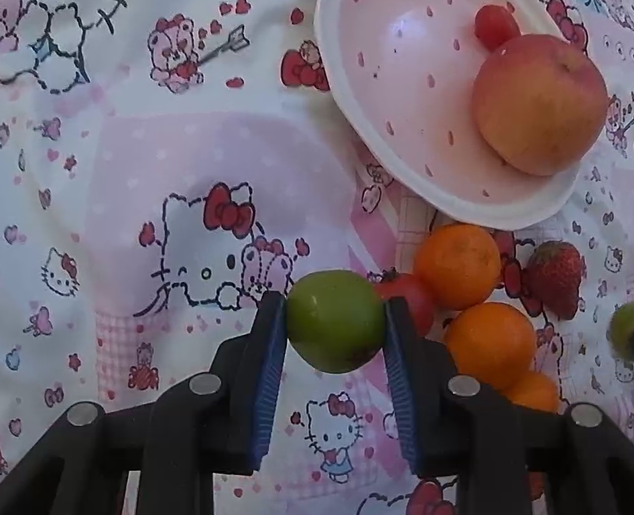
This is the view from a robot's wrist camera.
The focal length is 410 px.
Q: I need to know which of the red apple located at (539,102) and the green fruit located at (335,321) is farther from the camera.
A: the red apple
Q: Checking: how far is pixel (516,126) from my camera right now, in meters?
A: 0.186 m
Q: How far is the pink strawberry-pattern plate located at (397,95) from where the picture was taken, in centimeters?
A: 21.4 cm
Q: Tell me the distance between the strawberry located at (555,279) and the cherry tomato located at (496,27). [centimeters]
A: 16.4 cm
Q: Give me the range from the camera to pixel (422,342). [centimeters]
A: 9.7 cm
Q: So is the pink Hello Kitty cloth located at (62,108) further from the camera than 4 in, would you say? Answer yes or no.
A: yes
